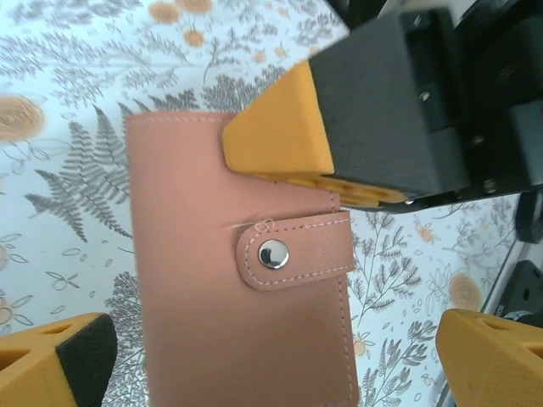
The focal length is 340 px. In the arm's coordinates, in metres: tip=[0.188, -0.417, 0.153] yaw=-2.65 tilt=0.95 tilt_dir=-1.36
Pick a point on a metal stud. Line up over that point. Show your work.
Metal stud: pixel (273, 254)
Where the gripper would land: (257, 332)
Error right in the image ≈ 0.002 m
Error up in the image ≈ 0.023 m
Image right, in the arm's axes = (cos(yaw), sin(yaw)) = (cos(-2.65), sin(-2.65)) = (-0.882, -0.472)
Image up, in the arm's axes = (-sin(yaw), cos(yaw)) = (0.472, -0.882)
Move = error right × image right + error up × image up = 0.002 × (-0.882, -0.472) + 0.023 × (0.472, -0.882) = (0.009, -0.021) m
Goal = tip + move = (0.188, -0.417) + (0.009, -0.021) = (0.197, -0.438) m
Length of the move = √(0.009² + (-0.021)²) = 0.023 m
Lined up before the move (within 0.02 m)? 0.023 ≥ 0.02, so no
